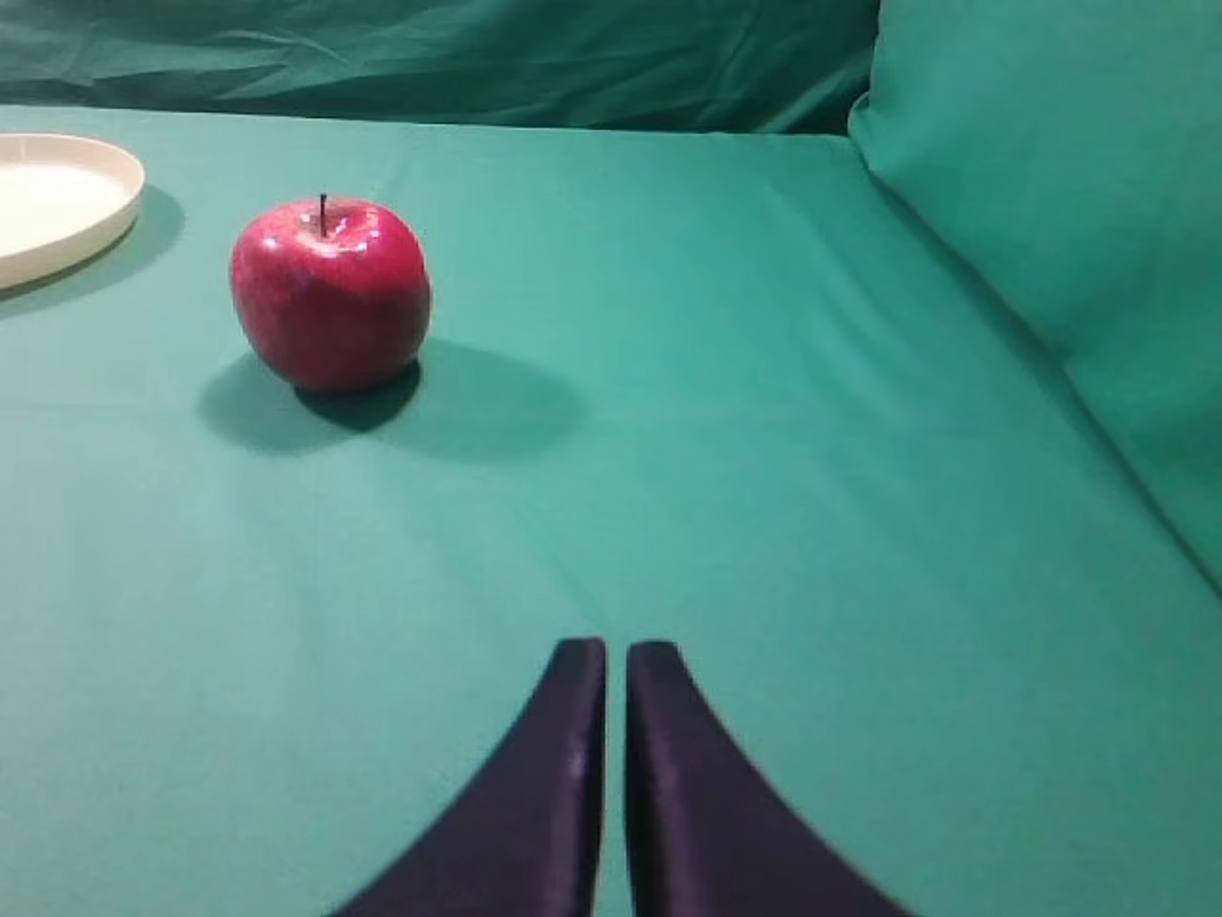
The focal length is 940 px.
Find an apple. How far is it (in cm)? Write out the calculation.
Position in the image: (329, 293)
Edge pixels: (310, 199), (354, 387)
Size in the image = sqrt((354 - 310)**2 + (387 - 199)**2) = 193 px
Actual size ~ 7.4 cm
Depth = focal length * actual size / size in the image = 940 * 7.4 / 193 = 36.0 cm
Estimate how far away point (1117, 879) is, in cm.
24.4
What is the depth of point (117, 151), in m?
0.545
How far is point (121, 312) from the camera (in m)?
0.448
